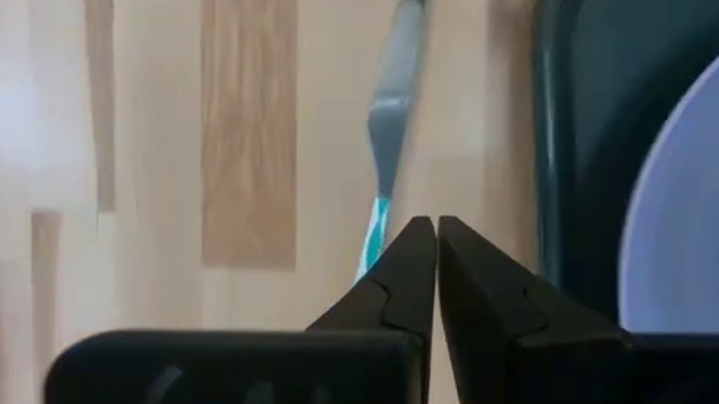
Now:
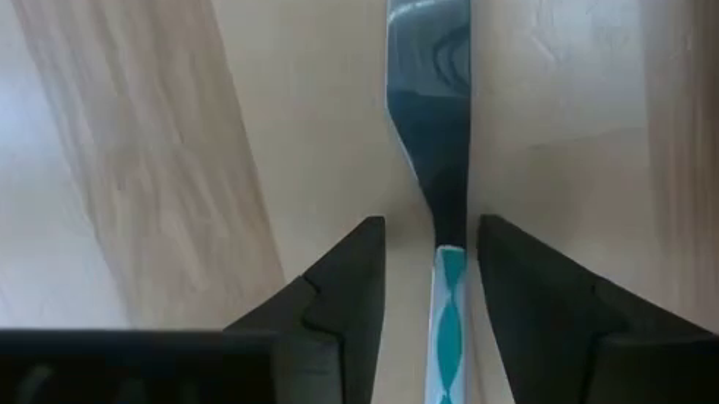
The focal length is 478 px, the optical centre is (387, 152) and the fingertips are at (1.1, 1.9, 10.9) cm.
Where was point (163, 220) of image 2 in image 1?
[240, 162]
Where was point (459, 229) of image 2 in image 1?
[388, 187]
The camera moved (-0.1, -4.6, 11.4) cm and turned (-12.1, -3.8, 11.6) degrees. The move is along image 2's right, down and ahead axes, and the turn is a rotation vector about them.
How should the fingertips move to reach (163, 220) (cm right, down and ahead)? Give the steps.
Same point in image 1: (240, 162)
Lens distortion: small
With the camera's turn undone = (240, 162) rotated by (12.1, 3.8, -11.6) degrees = (267, 88)
Shift in y = 88 - 220 = -132 px
Pixels from centre = 88 - 152 = -64 px
Depth = (focal length × move down - pixels from centre × move ahead) / shift = (478 × (-4.6) - (-64) × 11.4) / (-132) = (-2198.8 - (-729.6)) / (-132) = -1469.2 / (-132) = 11.1 cm
Right of the camera = (x - centre x) × depth / focal length = (163 - 387) × 11.1 / 478 = -5.2 cm
Down from the camera = (y - centre y) × depth / focal length = (220 - 152) × 11.1 / 478 = 1.6 cm
From the fingertips = (right, down, depth) - fingertips = (-5.2, 1.6, 11.1) - (1.1, 1.9, 10.9) = (-6.3, -0.3, 0.2) cm
Is that point where the fingertips would close? no
